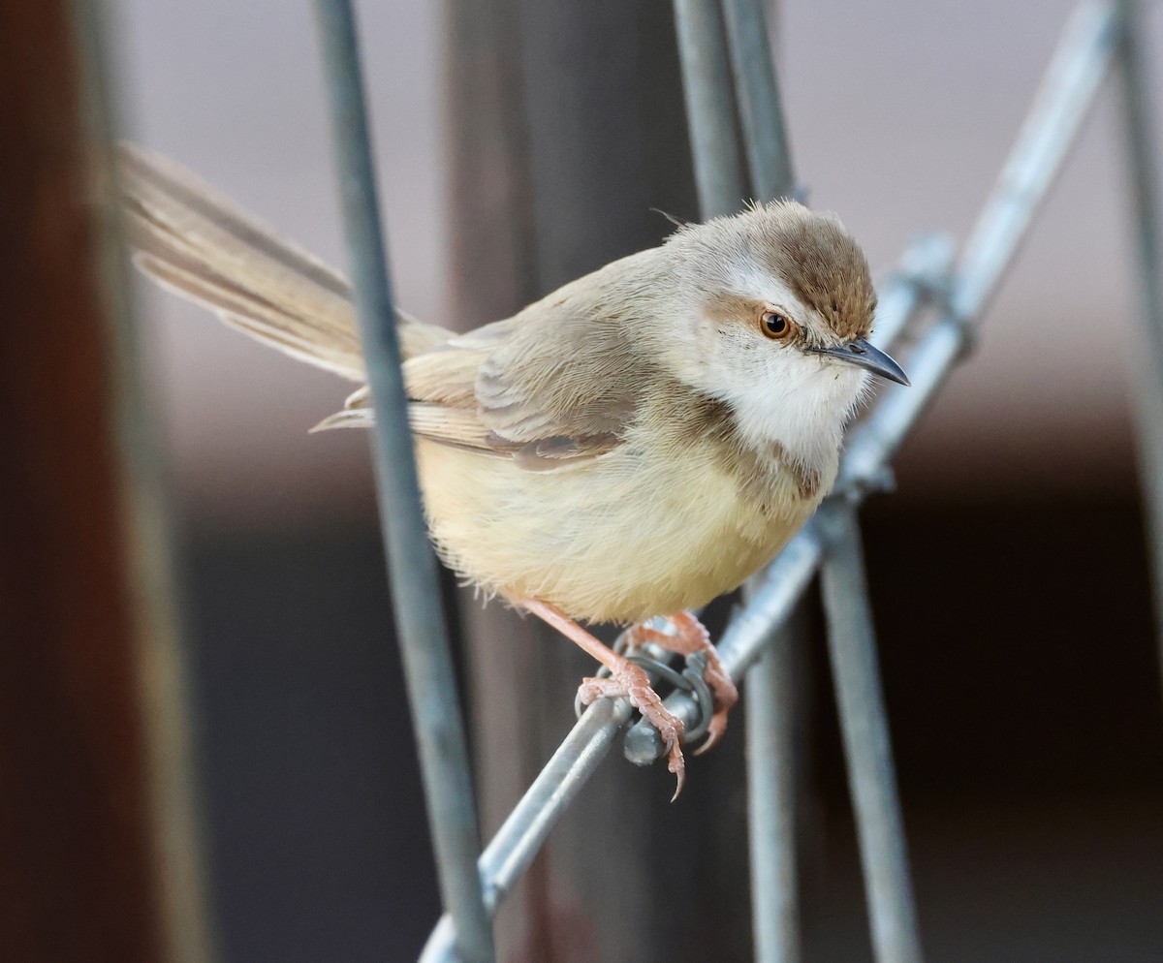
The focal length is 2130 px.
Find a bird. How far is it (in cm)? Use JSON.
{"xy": [583, 406], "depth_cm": 24.6}
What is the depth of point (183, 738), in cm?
15.9
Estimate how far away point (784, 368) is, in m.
0.241
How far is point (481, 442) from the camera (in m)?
0.249
